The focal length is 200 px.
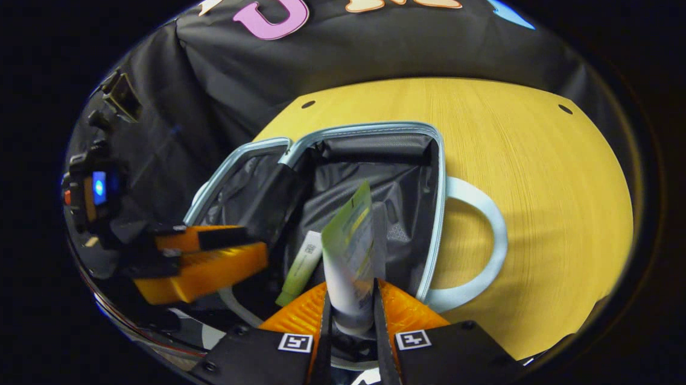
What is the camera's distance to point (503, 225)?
0.139 m

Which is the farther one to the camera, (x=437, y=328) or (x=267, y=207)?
(x=267, y=207)

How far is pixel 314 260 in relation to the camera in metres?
0.231

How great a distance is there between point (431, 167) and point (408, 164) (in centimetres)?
3.6

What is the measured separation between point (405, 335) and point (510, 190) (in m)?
0.274

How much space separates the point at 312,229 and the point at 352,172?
122 millimetres

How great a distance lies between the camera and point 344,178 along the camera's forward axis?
31.4 cm

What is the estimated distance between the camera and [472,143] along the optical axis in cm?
28.1

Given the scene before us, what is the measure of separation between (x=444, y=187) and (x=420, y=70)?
552 millimetres

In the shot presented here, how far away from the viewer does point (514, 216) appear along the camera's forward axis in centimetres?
18.4

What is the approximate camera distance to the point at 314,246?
0.242 meters

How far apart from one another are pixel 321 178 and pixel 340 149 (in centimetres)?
6.5

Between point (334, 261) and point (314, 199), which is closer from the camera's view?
point (334, 261)

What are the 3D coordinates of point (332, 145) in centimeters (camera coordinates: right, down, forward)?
(-1.7, -8.8, 31.2)

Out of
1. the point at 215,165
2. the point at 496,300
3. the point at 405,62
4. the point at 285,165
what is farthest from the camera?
the point at 215,165

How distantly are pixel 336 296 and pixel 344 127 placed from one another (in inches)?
10.24

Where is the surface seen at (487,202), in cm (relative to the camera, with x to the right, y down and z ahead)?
(15.2, 1.0, 16.4)

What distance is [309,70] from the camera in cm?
55.7

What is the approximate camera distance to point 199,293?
0.332 ft

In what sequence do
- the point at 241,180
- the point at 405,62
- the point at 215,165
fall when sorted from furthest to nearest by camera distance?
the point at 215,165 > the point at 405,62 > the point at 241,180

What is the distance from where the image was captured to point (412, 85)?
0.475 meters

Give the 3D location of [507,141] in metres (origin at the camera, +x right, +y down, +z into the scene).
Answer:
(0.306, -0.115, 0.254)
